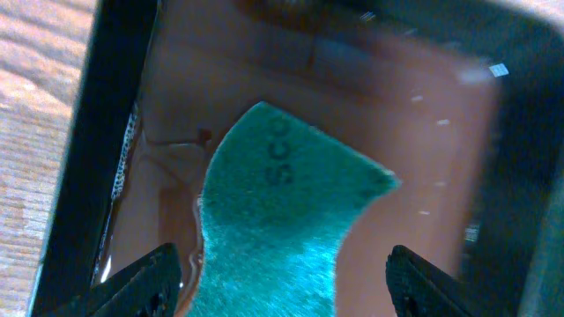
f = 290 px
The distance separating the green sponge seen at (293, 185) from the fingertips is 0.028 m.
